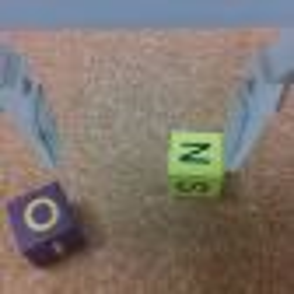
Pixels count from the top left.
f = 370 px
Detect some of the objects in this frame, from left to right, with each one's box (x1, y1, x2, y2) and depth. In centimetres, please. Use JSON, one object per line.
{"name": "purple letter cube", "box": [7, 182, 84, 266], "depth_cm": 21.7}
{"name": "yellow-green letter cube", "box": [168, 130, 224, 200], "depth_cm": 24.0}

